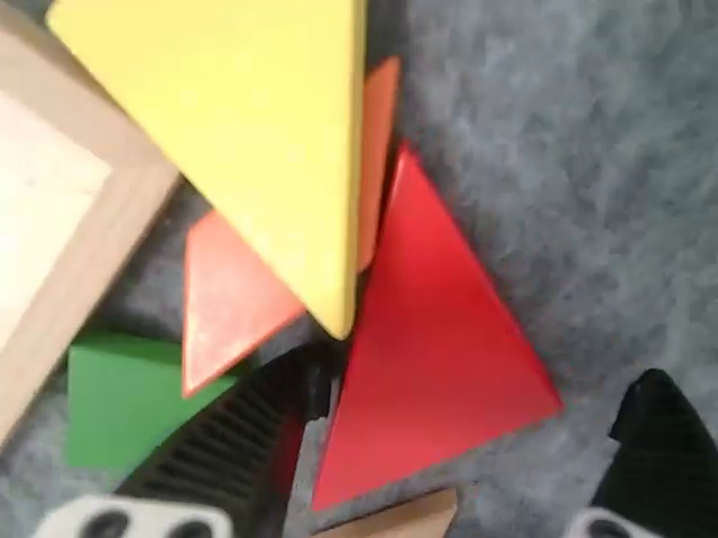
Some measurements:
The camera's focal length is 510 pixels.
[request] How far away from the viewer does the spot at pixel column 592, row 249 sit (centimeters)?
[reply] 10.3 cm
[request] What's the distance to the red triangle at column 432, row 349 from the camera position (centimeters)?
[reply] 10.6 cm
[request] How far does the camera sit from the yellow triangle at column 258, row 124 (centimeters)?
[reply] 7.9 cm
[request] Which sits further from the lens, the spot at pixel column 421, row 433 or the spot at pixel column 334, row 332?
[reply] the spot at pixel column 421, row 433
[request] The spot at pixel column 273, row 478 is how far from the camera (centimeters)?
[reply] 8.7 cm
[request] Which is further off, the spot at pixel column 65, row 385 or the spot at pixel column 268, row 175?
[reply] the spot at pixel column 65, row 385
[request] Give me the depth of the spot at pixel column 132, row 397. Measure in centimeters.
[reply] 11.2 cm
